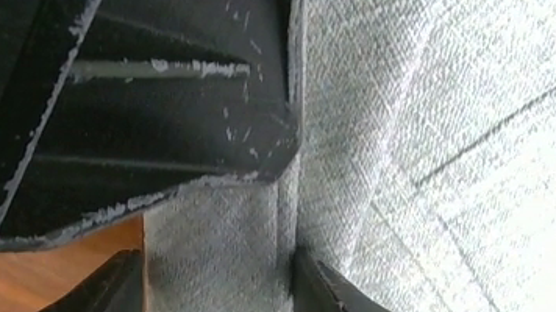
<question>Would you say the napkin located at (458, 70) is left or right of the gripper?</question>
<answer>right</answer>
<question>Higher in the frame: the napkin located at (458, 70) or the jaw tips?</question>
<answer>the napkin located at (458, 70)</answer>
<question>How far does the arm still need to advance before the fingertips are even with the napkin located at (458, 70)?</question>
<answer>0.025m</answer>
